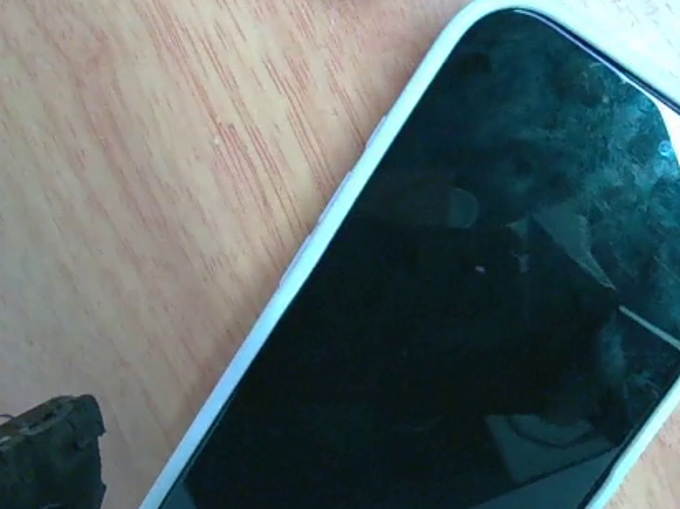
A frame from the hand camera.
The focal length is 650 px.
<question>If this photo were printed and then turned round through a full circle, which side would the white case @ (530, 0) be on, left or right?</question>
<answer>right</answer>
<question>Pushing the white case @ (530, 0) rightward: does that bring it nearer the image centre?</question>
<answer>no</answer>
